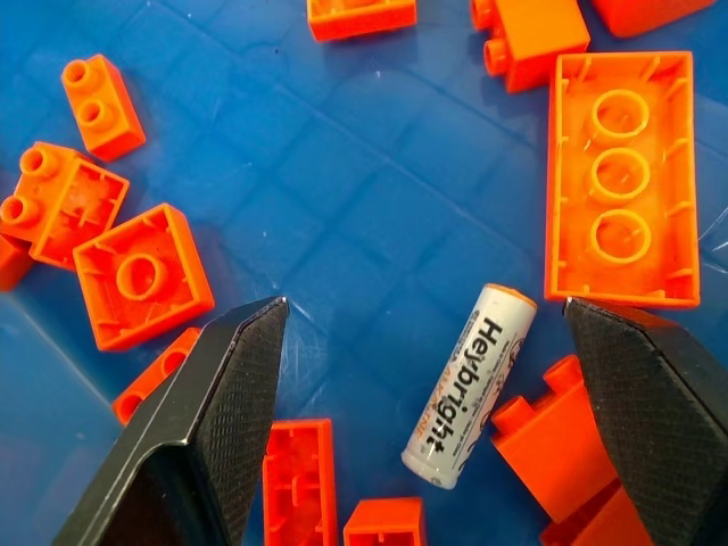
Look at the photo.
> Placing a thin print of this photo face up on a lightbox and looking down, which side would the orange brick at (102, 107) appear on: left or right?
Left.
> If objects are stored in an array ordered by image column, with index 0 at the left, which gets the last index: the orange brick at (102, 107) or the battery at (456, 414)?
The battery.
